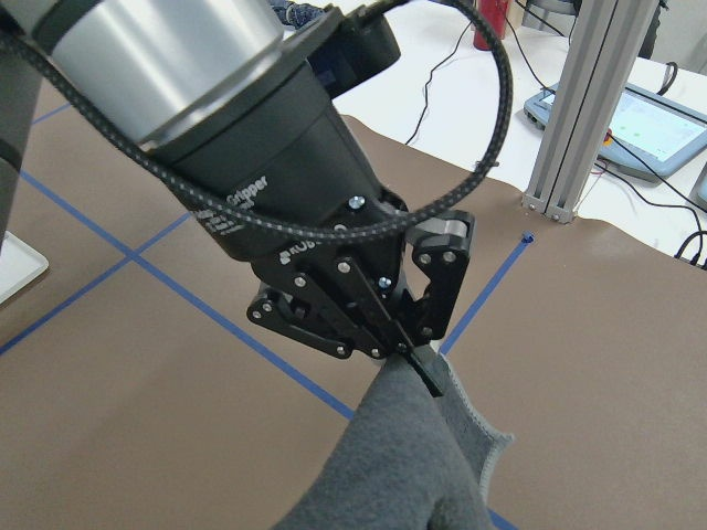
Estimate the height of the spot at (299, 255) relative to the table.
32.6 cm
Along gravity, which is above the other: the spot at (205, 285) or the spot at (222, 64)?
The spot at (222, 64)
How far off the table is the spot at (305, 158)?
36.9 cm
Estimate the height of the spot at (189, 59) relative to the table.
40.7 cm
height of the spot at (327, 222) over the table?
34.3 cm
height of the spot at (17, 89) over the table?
37.9 cm
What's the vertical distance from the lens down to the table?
48.8 cm
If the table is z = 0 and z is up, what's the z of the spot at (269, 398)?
0.0 cm
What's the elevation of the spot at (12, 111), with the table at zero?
37.1 cm
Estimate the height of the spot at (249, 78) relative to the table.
39.8 cm
